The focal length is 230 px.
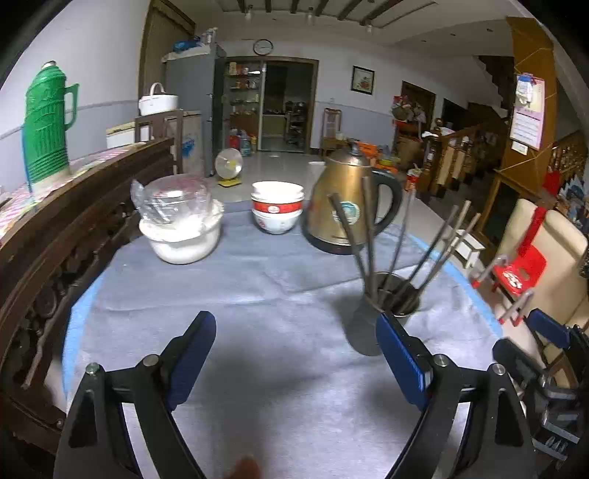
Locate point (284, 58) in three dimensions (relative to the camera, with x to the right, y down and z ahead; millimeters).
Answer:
(-188, -3692, 3110)

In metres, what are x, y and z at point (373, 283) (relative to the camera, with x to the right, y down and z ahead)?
(0.097, 0.037, 0.262)

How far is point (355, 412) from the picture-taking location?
0.732ft

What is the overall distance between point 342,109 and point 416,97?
1874 mm

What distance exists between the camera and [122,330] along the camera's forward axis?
0.893 ft

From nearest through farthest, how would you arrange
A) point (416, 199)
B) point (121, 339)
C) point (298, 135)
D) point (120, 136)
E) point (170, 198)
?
1. point (121, 339)
2. point (170, 198)
3. point (120, 136)
4. point (416, 199)
5. point (298, 135)

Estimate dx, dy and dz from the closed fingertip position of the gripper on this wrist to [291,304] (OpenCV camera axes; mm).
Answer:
(-4, 50, 237)

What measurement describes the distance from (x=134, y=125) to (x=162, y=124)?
231 mm

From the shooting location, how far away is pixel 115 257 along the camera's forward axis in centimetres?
40.4

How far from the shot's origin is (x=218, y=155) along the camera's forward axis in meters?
2.23

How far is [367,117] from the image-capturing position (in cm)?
392.8

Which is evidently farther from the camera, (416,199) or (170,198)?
(416,199)

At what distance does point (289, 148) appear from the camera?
4.49 m

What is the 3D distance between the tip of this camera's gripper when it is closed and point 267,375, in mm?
183

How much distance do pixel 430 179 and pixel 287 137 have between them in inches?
124.90

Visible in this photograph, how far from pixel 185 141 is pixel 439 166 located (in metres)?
3.07

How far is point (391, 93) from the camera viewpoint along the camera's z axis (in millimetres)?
3592

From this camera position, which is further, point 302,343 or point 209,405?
point 302,343

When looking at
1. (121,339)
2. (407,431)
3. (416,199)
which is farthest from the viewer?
(416,199)

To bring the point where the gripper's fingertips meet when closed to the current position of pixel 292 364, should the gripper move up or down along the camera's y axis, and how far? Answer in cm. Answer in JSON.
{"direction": "down", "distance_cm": 11.5}

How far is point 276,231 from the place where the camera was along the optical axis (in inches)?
20.50

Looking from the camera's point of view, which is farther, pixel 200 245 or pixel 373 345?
pixel 200 245

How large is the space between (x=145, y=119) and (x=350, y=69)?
4.13m

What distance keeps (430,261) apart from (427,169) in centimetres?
290.0

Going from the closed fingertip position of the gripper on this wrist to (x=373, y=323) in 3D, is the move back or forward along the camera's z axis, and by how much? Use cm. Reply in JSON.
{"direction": "forward", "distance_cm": 12.8}

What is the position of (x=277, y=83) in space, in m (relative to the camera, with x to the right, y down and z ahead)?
(-0.348, -3.481, 3.702)

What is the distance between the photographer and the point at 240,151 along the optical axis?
12.149 ft
